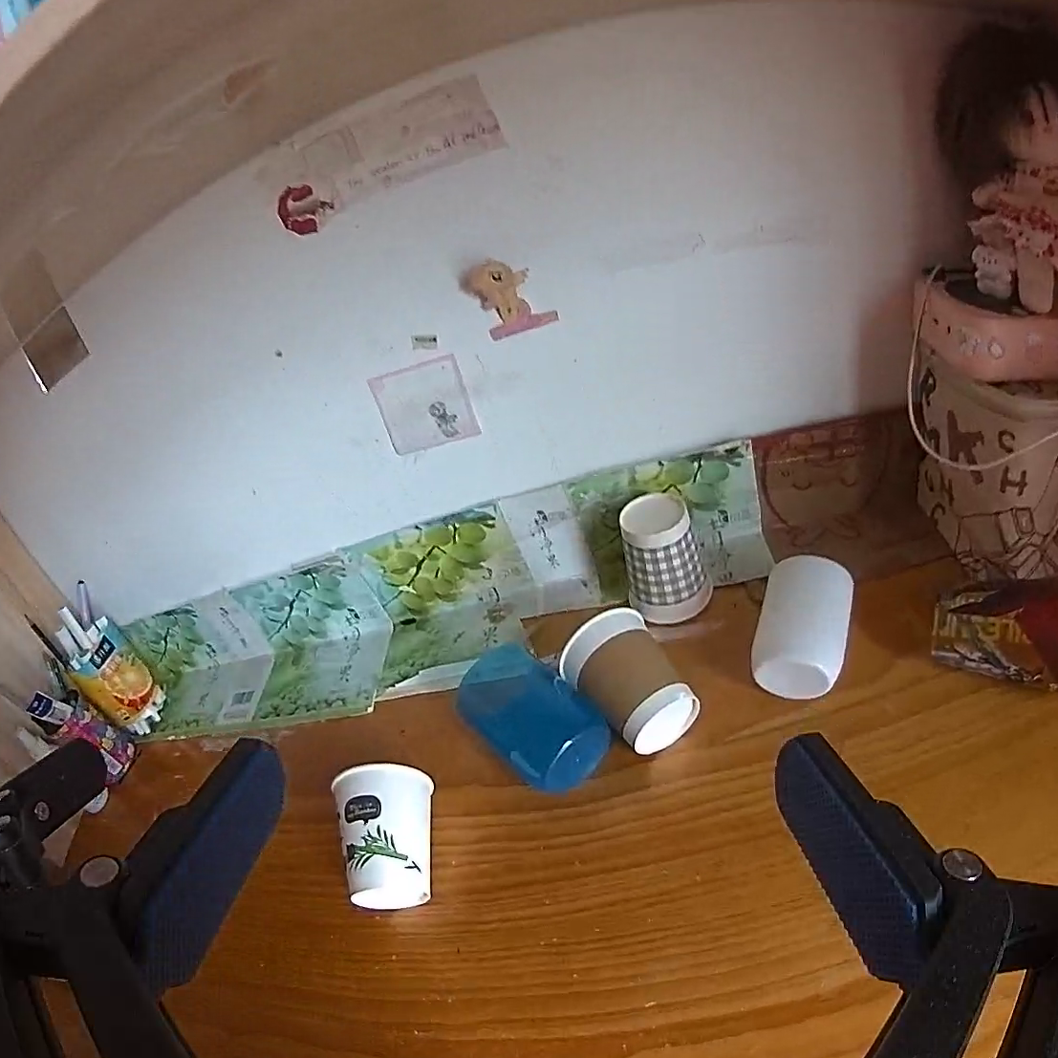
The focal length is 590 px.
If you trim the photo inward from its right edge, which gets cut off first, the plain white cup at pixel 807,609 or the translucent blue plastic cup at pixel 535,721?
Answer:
The plain white cup
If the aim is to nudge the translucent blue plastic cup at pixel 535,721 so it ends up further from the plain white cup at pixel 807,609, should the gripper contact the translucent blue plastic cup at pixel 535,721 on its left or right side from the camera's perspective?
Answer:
Right
